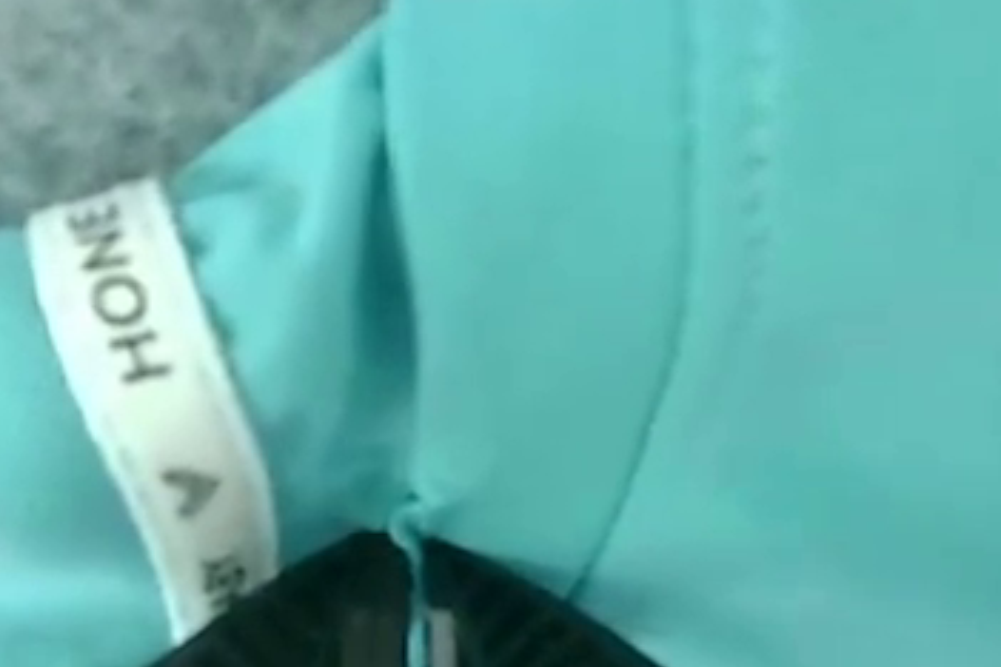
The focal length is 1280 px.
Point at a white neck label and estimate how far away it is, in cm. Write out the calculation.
Pixel: (161, 394)
Edge pixels: (84, 197), (230, 599)
Span in the image = √((230 - 84)² + (599 - 197)²) = 428 px
Physical span ≈ 3.6 cm
Distance from the camera = focal length × physical span / span in the image = 1280 × 3.6 / 428 = 10.8 cm
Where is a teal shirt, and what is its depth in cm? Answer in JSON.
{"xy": [916, 235], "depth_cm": 9.9}
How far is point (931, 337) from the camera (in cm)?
10.4
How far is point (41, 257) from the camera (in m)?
0.095
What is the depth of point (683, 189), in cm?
9.7
